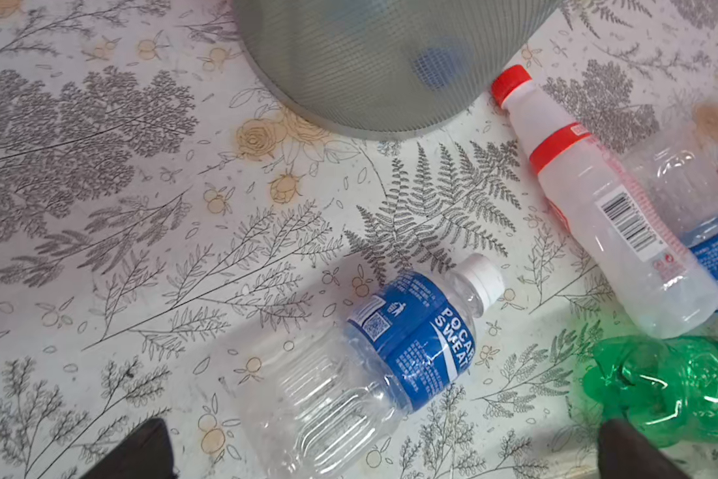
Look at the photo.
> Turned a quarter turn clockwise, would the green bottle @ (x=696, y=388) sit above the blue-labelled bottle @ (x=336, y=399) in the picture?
No.
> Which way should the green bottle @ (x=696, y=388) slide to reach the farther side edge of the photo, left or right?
Left.
